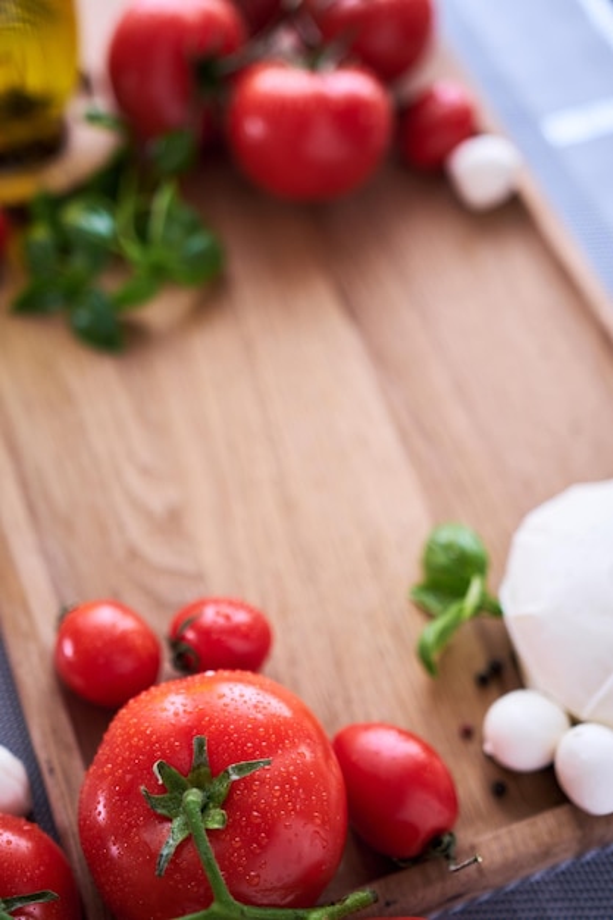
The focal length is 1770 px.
Query: Please work out how wide the red tomato seen at (307, 128) is.
Result: Close to 2.2 in.
Query: What width must the gripper clear to close on the mini mozzarella ball seen at (524, 731)?
Result: Around 1.0 in across.
Query: To pick up the green basil leaf seen at (184, 246), how wide is it across?
Result: My estimate is 1.0 in.
Query: Identify whichever of the basil sprig seen at (115, 237) and the mini mozzarella ball seen at (524, 731) lies farther from the camera.
Result: The basil sprig, I'd say.
Query: Estimate depth: the green basil leaf seen at (184, 246).
Result: 24.8 in, roughly.
Query: How long is the green calyx on tomato seen at (200, 795) in reality?
Result: close to 1.5 in
